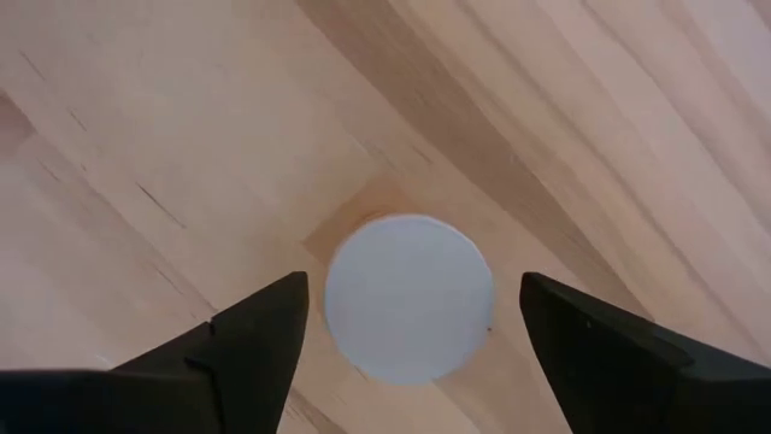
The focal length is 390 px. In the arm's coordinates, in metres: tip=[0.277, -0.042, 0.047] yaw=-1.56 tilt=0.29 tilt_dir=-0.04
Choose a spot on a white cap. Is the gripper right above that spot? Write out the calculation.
White cap: pixel (407, 299)
Where the gripper would land: (421, 284)
Offset right in the picture ~ -0.005 m
Offset up in the picture ~ -0.002 m
Picture right, in the arm's axes = (cos(yaw), sin(yaw)) = (cos(-1.56), sin(-1.56)) = (0.011, -1.000)
Picture up, in the arm's axes = (-sin(yaw), cos(yaw)) = (1.000, 0.011)
Move = offset right * picture right + offset up * picture up = -0.005 * (0.011, -1.000) + (-0.002) * (1.000, 0.011) = (-0.002, 0.005) m
Goal = tip + move = (0.277, -0.042) + (-0.002, 0.005) = (0.275, -0.037) m
Distance to move = sqrt((-0.002)**2 + 0.005**2) = 0.005 m
Lined up (within 0.02 m)? 0.005 < 0.02, so yes
